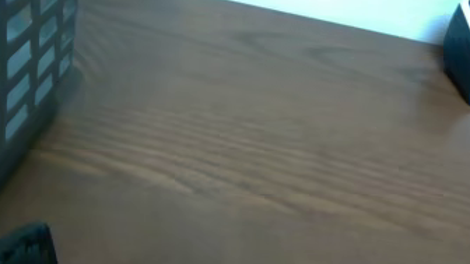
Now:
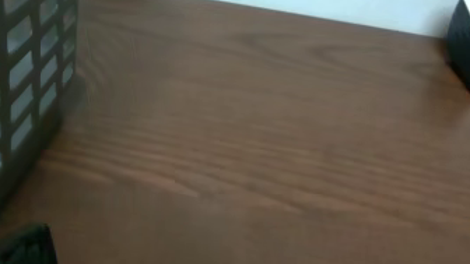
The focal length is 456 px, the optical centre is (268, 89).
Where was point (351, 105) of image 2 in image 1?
[347, 108]
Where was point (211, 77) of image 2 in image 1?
[208, 74]
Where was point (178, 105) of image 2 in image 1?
[174, 101]
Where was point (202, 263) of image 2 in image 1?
[193, 260]
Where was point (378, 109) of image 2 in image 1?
[373, 113]
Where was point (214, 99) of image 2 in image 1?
[210, 97]
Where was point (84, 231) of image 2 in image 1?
[76, 223]
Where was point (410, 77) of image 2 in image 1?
[405, 82]
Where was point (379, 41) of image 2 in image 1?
[376, 45]
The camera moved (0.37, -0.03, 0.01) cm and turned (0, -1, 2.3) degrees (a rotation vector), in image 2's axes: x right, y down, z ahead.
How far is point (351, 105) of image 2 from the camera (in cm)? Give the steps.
Same point in image 1: (347, 108)
Lens distortion: small
Without the rotation = (347, 108) rotated by (0, 1, -2.3) degrees = (356, 105)
Parallax in x = 356 - 351 = 5 px, too small to triangulate
Depth ≈ 44.3 cm
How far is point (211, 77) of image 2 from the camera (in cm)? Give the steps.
Same point in image 1: (208, 74)
Lens distortion: small
Without the rotation = (208, 74) rotated by (0, 1, -2.3) degrees = (216, 76)
Parallax in x = 216 - 211 = 5 px, too small to triangulate
Depth ≈ 44.6 cm
